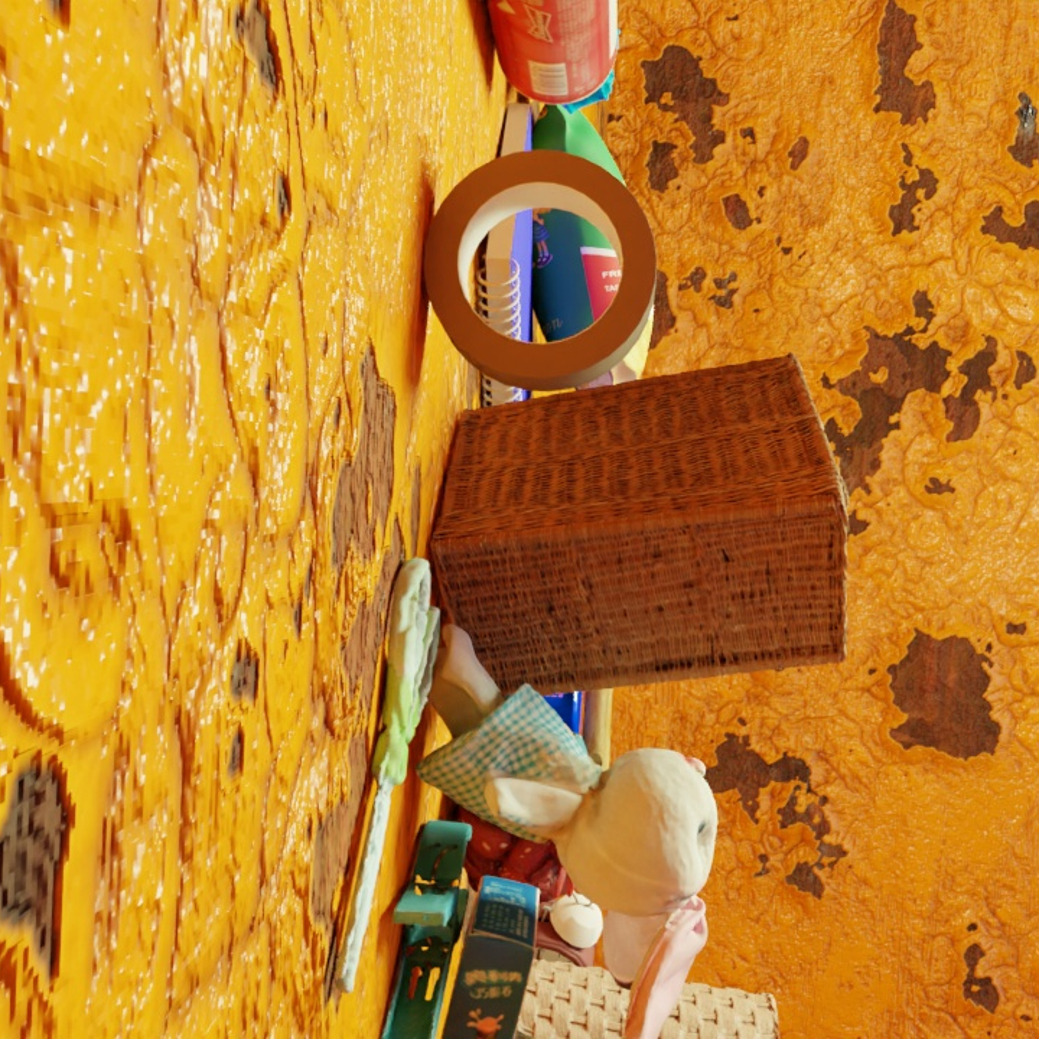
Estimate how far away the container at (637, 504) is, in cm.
65.6
